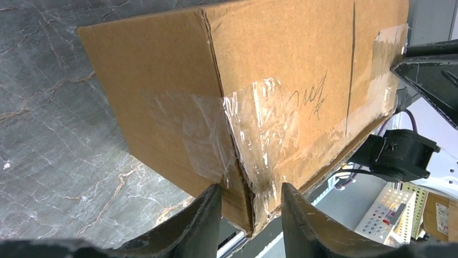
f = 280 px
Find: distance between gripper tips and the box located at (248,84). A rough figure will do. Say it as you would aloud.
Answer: fifty-eight millimetres
